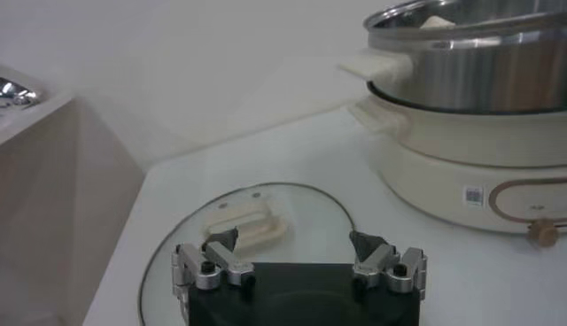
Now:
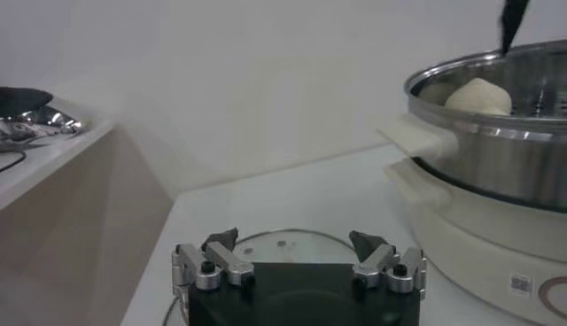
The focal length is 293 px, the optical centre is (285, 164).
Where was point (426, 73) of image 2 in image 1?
[385, 15]
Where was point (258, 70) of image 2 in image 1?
[221, 30]
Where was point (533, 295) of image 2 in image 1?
[485, 204]
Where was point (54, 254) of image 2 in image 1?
[22, 240]
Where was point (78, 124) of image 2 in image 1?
[32, 94]
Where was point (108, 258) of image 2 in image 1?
[82, 238]
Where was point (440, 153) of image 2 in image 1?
[396, 75]
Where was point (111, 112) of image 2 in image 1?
[68, 82]
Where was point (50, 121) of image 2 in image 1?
[1, 92]
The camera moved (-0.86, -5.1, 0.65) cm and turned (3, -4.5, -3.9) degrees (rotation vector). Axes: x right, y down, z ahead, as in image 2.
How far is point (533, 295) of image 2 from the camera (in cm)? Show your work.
In image 1: (485, 204)
Lens distortion: small
Corrected for the turn = (485, 204) rotated by (-3, 4.5, 3.9) degrees = (519, 238)
Parallax in y = 238 - 295 = -57 px
Pixels from centre = 238 - 164 = 74 px
Depth = (focal length * move down - pixels from centre * move ahead) / parallax = (293 * (-5.1) - 74 * 0.65) / (-57) = (-1494.3 - 48.1) / (-57) = -1542.4 / (-57) = 27.1 cm
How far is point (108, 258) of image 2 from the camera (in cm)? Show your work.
In image 1: (82, 238)
Lens distortion: small
Corrected for the turn = (82, 238) rotated by (-3, 4.5, 3.9) degrees = (107, 238)
Parallax in y = 238 - 258 = -20 px
Pixels from centre = 238 - 164 = 74 px
Depth = (focal length * move down - pixels from centre * move ahead) / parallax = (293 * (-5.1) - 74 * 0.65) / (-20) = (-1494.3 - 48.1) / (-20) = -1542.4 / (-20) = 77.1 cm
